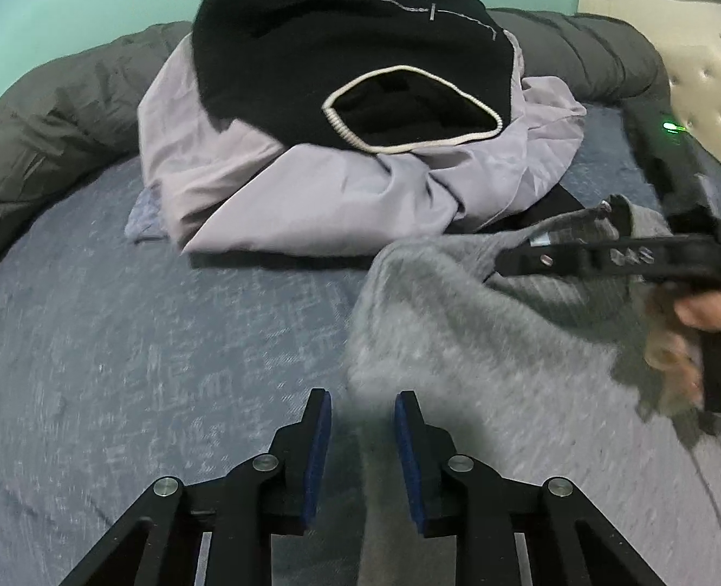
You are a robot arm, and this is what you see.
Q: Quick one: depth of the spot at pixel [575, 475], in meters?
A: approximately 0.140 m
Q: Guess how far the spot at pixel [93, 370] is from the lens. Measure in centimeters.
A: approximately 19.5 cm
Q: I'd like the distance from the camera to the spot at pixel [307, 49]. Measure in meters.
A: approximately 0.234 m
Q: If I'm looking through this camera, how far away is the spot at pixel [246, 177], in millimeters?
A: approximately 227 mm
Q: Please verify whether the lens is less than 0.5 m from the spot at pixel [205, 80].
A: yep
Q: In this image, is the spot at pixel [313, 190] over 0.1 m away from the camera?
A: yep
